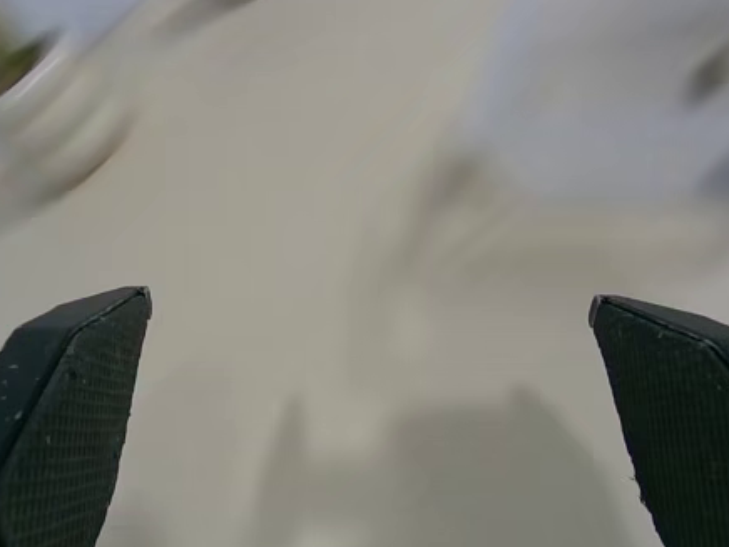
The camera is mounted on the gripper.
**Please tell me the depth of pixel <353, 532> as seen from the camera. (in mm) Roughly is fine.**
208

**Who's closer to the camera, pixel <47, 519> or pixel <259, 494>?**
pixel <47, 519>

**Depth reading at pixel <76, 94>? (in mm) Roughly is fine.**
463

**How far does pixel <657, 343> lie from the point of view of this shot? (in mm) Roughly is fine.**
88

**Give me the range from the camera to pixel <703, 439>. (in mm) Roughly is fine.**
78

